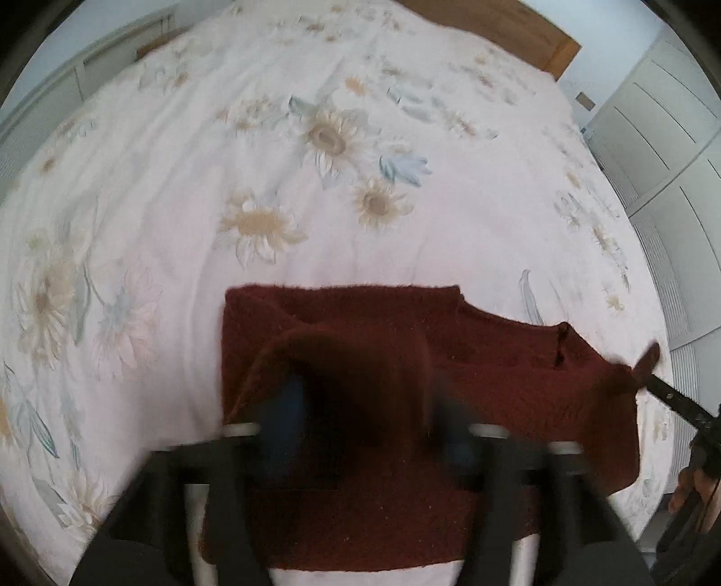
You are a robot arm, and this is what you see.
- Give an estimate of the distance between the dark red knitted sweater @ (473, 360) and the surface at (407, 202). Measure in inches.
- Approximately 6.8 inches.
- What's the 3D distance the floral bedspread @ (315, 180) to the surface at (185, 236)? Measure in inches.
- Approximately 5.4 inches.
